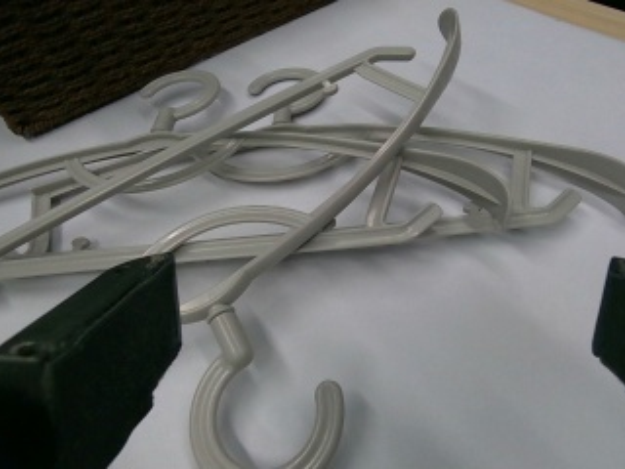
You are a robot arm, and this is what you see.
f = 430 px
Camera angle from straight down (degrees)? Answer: 38
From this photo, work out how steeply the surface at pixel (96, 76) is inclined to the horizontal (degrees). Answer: 86
